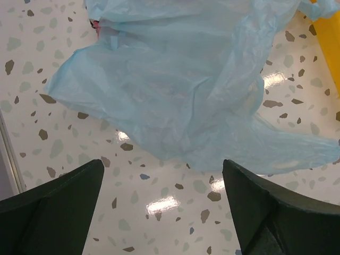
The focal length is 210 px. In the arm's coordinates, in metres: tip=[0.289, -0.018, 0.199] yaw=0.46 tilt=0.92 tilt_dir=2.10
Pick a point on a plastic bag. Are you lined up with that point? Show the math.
Plastic bag: pixel (180, 90)
Spot straight below the gripper: (171, 156)
Offset right in the picture ≈ 0.010 m
Offset up in the picture ≈ 0.077 m
Picture right, in the arm's axes = (cos(yaw), sin(yaw)) = (cos(0.46), sin(0.46)) = (0.896, 0.444)
Picture up, in the arm's axes = (-sin(yaw), cos(yaw)) = (-0.444, 0.896)
Move = offset right * picture right + offset up * picture up = 0.010 * (0.896, 0.444) + 0.077 * (-0.444, 0.896) = (-0.025, 0.073) m
Target = tip + move = (0.289, -0.018) + (-0.025, 0.073) = (0.264, 0.055) m
Distance to move = sqrt((-0.025)^2 + 0.073^2) = 0.077 m
Lined up (within 0.02 m)? 0.077 >= 0.02, so no
